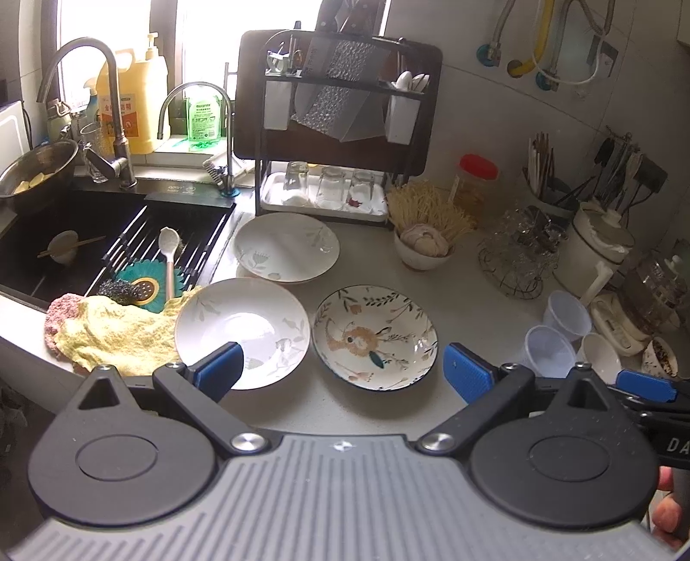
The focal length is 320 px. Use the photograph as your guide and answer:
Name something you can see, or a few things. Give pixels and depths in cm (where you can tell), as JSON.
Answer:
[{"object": "black dish rack", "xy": [330, 80], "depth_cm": 47.4}, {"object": "white leaf-print plate", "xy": [242, 330], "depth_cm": 45.2}, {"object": "yellow cloth", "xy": [112, 337], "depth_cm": 37.5}, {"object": "dark sink", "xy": [64, 241]}]

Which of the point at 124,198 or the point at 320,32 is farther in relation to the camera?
the point at 124,198

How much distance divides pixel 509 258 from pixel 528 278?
0.056 metres

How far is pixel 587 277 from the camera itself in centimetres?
59.5

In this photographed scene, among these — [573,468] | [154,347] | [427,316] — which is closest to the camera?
[573,468]

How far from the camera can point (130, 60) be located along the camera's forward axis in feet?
1.786

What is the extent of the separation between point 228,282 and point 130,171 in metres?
0.482

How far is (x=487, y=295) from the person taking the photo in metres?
0.592

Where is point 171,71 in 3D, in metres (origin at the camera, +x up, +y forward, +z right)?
(0.553, 0.673, -0.477)

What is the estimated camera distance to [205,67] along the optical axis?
694 millimetres

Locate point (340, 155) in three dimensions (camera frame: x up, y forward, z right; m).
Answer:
(0.239, 0.636, -0.010)

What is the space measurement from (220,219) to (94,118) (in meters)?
0.545

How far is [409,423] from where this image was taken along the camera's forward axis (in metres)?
0.390

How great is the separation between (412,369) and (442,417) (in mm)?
82

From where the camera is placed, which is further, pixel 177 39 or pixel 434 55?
pixel 177 39

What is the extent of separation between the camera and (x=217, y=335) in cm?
43.7

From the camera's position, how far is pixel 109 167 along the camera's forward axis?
22.35 inches

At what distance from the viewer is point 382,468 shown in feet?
0.171
